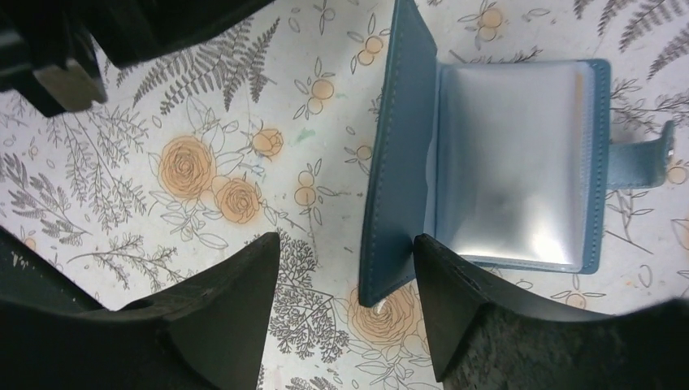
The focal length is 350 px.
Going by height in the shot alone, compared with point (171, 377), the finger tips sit higher.
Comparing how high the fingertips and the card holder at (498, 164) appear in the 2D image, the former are lower.
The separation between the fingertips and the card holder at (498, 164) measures 8cm.
